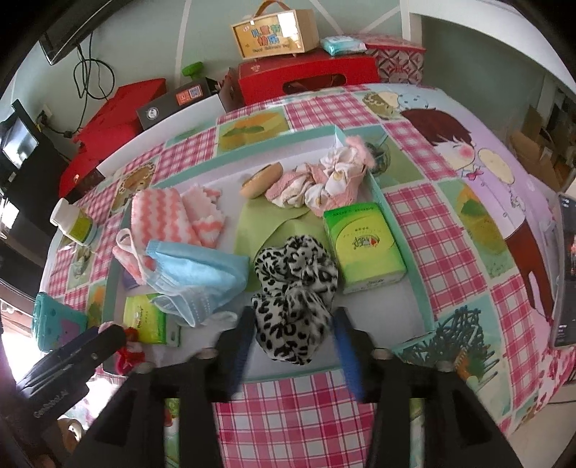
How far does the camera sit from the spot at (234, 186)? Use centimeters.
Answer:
about 24.0 centimeters
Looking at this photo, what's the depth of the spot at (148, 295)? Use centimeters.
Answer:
about 16.9 centimeters
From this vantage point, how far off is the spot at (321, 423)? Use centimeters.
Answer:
about 12.1 centimeters
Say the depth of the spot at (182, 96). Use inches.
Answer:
about 13.6 inches
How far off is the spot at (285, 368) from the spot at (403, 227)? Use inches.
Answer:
about 5.9 inches
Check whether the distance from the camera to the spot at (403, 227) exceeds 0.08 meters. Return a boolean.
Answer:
true
